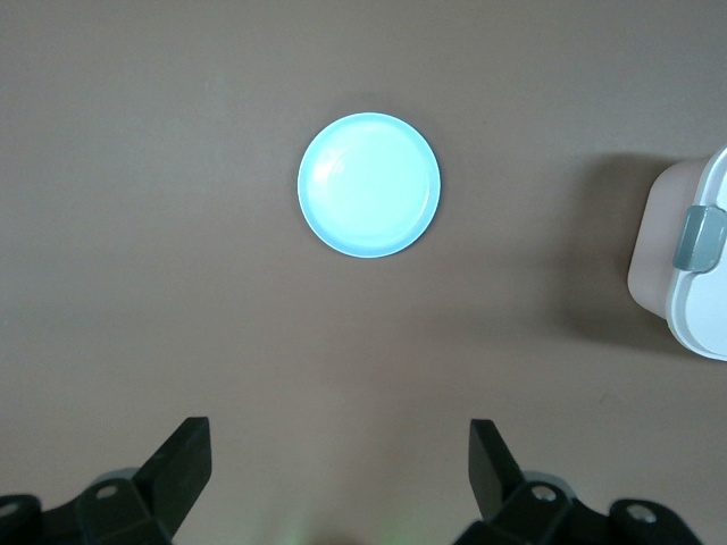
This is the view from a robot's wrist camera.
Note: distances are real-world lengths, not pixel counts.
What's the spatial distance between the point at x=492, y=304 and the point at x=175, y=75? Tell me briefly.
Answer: Roughly 53 cm in a straight line.
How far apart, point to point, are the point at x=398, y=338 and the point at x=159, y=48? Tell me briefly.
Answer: Around 50 cm.
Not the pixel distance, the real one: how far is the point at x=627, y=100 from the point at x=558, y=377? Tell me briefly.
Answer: It's about 38 cm.
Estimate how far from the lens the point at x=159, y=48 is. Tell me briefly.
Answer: It's 57 cm away.
